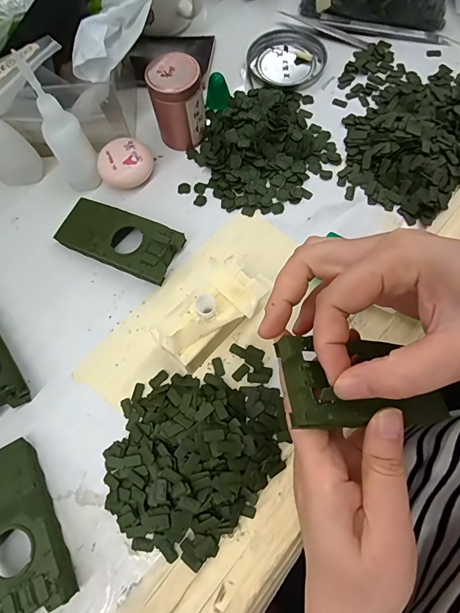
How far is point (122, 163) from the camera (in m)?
0.322
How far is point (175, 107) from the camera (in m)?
0.306
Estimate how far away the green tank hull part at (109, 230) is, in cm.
31.0
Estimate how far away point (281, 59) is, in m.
0.377
